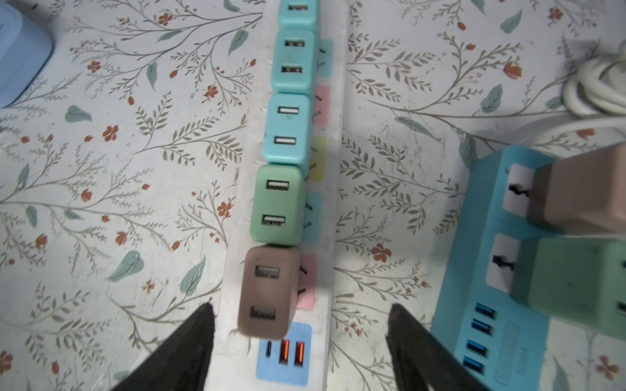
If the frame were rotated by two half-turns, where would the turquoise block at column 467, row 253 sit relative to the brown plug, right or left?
Right

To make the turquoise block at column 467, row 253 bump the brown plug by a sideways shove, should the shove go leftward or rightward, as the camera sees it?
Leftward

